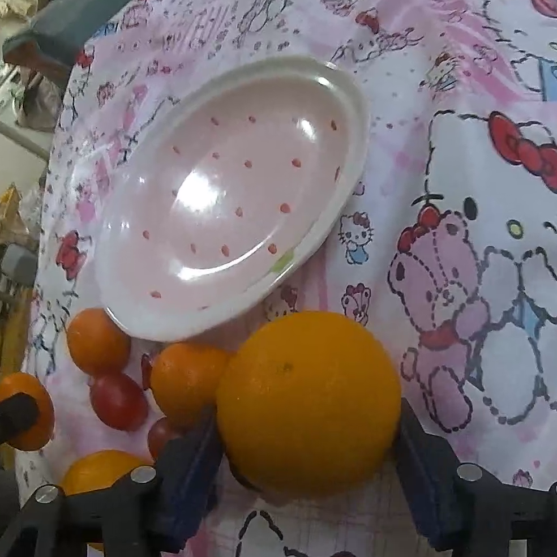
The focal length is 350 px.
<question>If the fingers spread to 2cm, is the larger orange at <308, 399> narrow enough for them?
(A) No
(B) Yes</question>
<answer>(A)</answer>
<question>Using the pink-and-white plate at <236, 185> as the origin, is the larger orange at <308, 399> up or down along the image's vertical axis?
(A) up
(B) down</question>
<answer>(B)</answer>
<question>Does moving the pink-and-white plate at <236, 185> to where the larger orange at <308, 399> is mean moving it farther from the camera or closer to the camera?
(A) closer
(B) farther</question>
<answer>(A)</answer>
